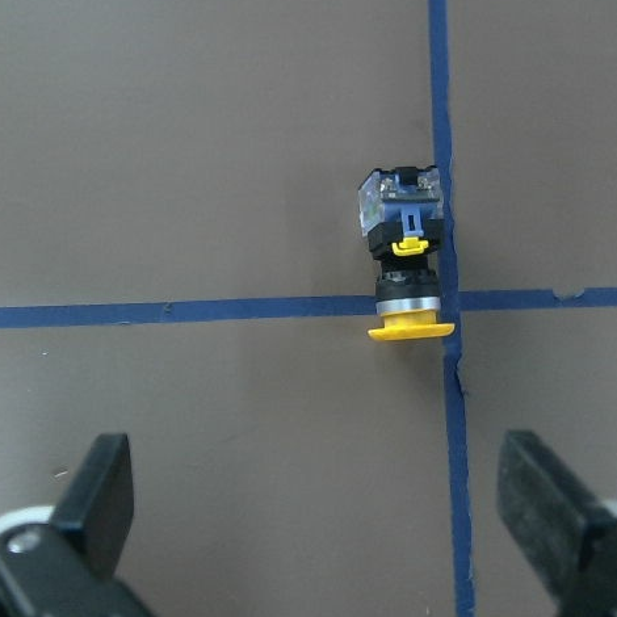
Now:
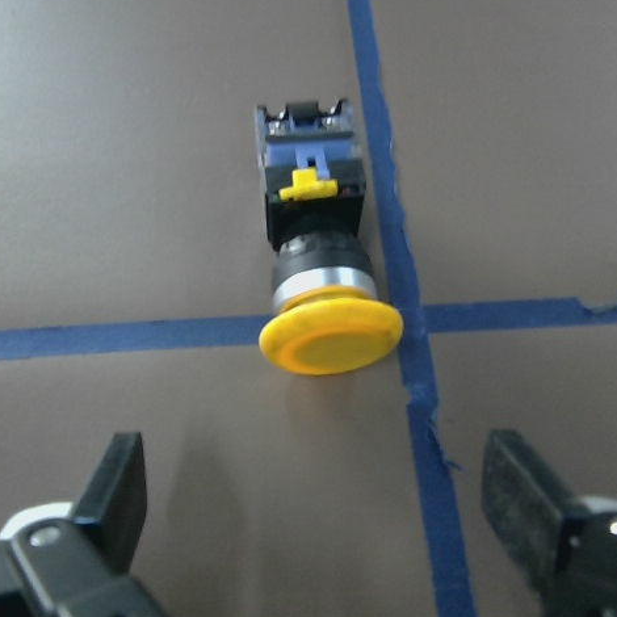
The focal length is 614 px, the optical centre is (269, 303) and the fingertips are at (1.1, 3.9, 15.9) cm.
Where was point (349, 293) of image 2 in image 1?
[427, 312]
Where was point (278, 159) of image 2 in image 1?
[389, 215]
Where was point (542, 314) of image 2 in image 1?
[530, 300]
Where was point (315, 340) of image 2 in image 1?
[405, 340]
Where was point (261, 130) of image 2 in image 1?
[375, 183]
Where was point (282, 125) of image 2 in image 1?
[390, 180]
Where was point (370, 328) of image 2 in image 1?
[437, 335]
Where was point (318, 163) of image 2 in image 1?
[415, 220]
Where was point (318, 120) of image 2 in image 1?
[415, 179]
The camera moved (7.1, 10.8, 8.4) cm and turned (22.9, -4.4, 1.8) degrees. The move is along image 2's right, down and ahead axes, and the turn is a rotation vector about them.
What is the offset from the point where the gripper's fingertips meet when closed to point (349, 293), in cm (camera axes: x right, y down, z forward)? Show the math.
Match in image 1: (427, 312)
Lens distortion: small
With the camera's turn undone = (427, 312) rotated by (-22.9, 4.4, -1.8) degrees = (501, 570)
Disparity in y = 570 - 293 = 277 px
Pixels from centre = 570 - 303 = 267 px
Depth = (focal length · move down - pixels from centre · move ahead) / disparity = (614 · 10.8 - 267 · 8.4) / 277 = (6631.2 - 2242.8) / 277 = 4388.4 / 277 = 15.8 cm
Right of the camera = (x - centre x) · depth / focal length = (349 - 269) · 15.8 / 614 = 2.1 cm
Down from the camera = (y - centre y) · depth / focal length = (293 - 303) · 15.8 / 614 = -0.3 cm
Offset = (right, down, depth) - fingertips = (2.1, -0.3, 15.8) - (1.1, 3.9, 15.9) = (1.0, -4.2, -0.1) cm
Would closing now pinch that exact spot? no
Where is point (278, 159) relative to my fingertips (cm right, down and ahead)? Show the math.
Match in image 1: (389, 215)
Lens distortion: small
With the camera's turn undone = (389, 215) rotated by (-22.9, 4.4, -1.8) degrees = (444, 461)
Disparity in y = 461 - 159 = 302 px
Pixels from centre = 461 - 303 = 158 px
Depth = (focal length · move down - pixels from centre · move ahead) / disparity = (614 · 10.8 - 158 · 8.4) / 302 = (6631.2 - 1327.2) / 302 = 5304 / 302 = 17.6 cm
Right of the camera = (x - centre x) · depth / focal length = (278 - 269) · 17.6 / 614 = 0.3 cm
Down from the camera = (y - centre y) · depth / focal length = (159 - 303) · 17.6 / 614 = -4.1 cm
Offset = (right, down, depth) - fingertips = (0.3, -4.1, 17.6) - (1.1, 3.9, 15.9) = (-0.8, -8.0, 1.7) cm
Would closing now pinch that exact spot? no
